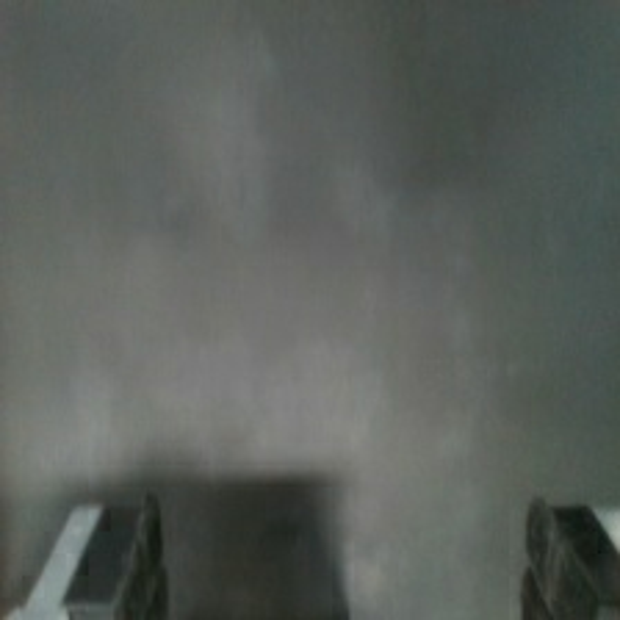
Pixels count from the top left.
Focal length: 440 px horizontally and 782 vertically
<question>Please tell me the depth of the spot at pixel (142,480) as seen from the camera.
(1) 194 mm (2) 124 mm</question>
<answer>2</answer>
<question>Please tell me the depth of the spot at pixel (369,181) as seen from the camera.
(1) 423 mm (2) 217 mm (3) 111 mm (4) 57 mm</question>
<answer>3</answer>
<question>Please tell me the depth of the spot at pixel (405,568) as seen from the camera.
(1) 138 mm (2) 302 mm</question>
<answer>1</answer>
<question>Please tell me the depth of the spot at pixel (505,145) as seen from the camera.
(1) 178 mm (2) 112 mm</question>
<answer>2</answer>
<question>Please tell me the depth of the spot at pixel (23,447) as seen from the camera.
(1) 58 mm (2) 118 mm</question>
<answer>2</answer>
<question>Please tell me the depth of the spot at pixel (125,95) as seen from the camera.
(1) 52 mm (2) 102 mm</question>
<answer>2</answer>
